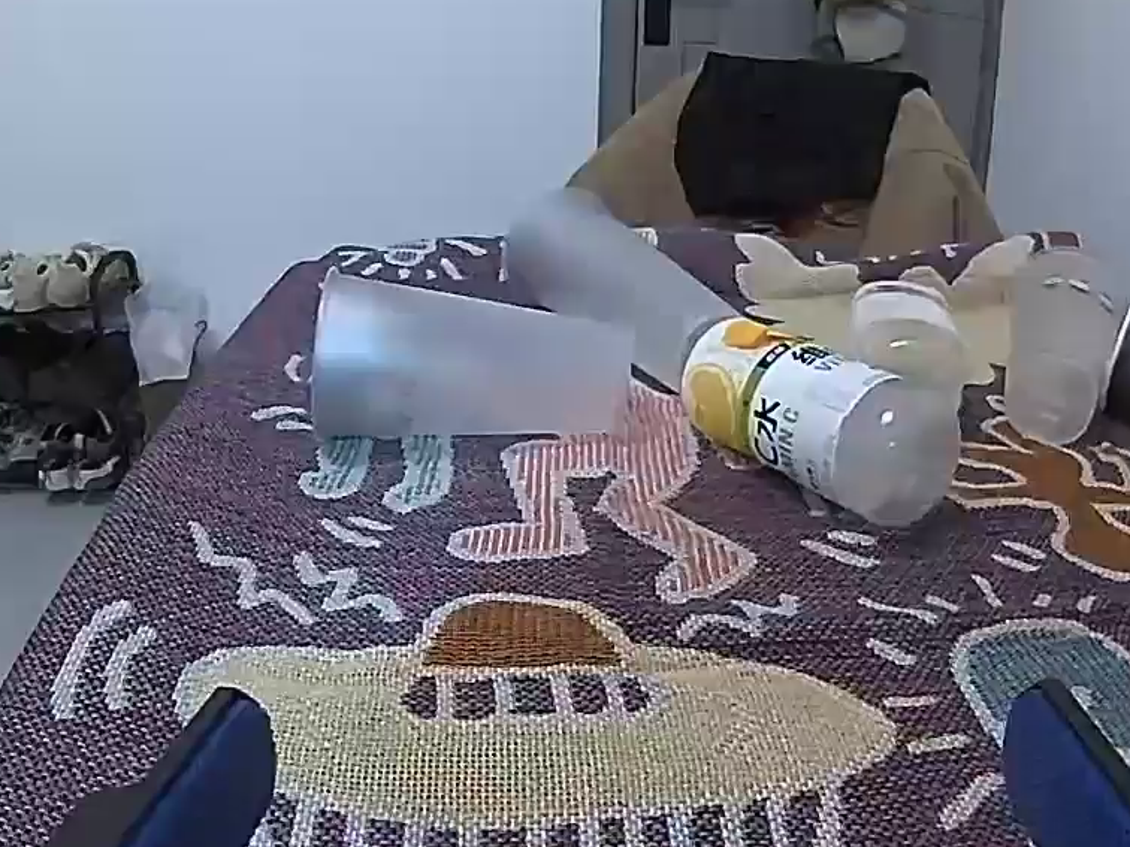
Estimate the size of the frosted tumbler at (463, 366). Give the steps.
True span ≈ 15.4 cm
Edge pixels: (315, 352), (627, 383)
Apparent span = √((627 − 315)² + (383 − 352)²) = 314 px
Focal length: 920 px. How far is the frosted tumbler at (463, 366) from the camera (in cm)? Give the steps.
Distance from the camera = focal length × true span / apparent span = 920 × 15.4 / 314 = 45.1 cm
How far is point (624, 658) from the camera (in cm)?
31.1
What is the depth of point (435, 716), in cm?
27.9
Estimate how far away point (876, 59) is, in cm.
171.7
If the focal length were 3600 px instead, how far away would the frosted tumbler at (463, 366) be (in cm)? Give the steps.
Distance from the camera = focal length × true span / apparent span = 3600 × 15.4 / 314 = 176.6 cm
